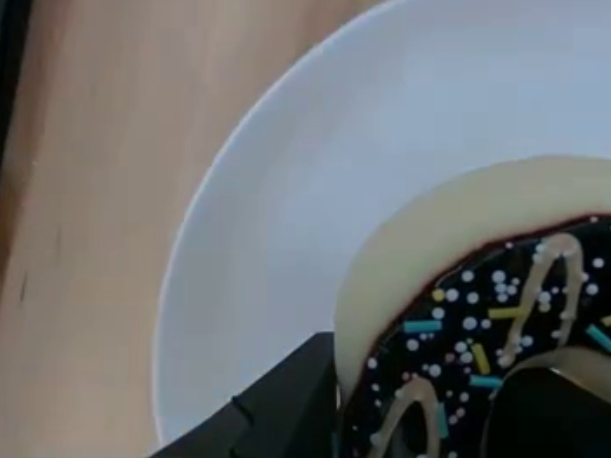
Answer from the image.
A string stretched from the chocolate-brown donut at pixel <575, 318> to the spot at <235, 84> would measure 9 cm.
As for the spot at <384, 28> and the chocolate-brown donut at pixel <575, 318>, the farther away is the spot at <384, 28>.
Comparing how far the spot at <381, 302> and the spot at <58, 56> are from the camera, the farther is the spot at <58, 56>.
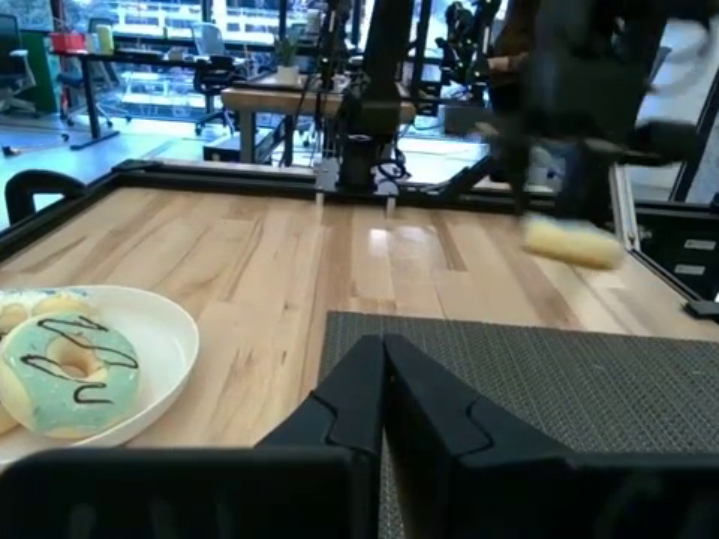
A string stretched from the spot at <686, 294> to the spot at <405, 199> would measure 38 cm.
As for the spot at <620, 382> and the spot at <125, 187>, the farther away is the spot at <125, 187>.
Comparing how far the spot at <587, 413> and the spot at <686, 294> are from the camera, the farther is the spot at <686, 294>.
